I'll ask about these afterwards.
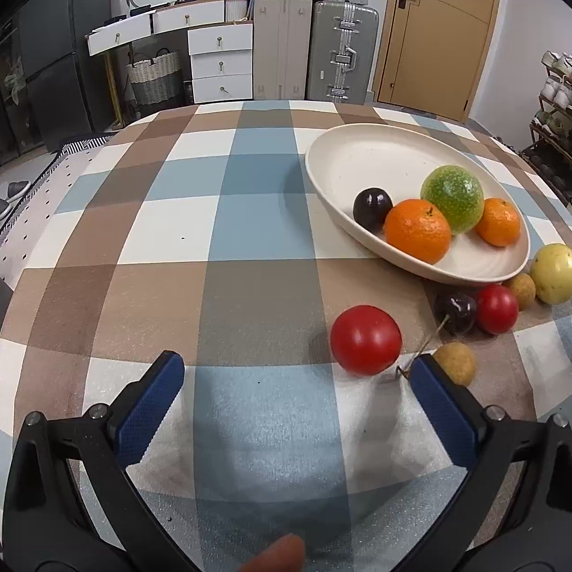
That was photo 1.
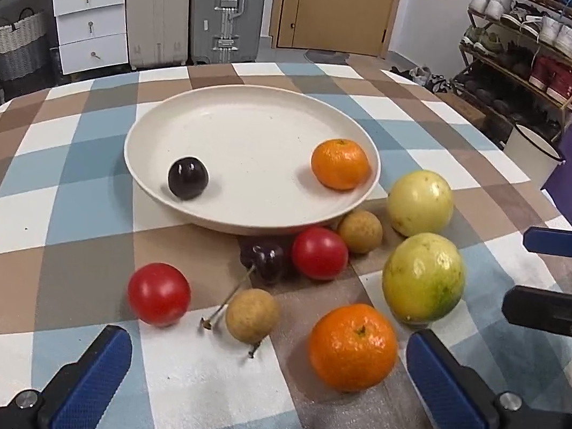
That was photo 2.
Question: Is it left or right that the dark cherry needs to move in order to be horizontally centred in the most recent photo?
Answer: Right.

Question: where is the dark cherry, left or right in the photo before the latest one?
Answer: Right.

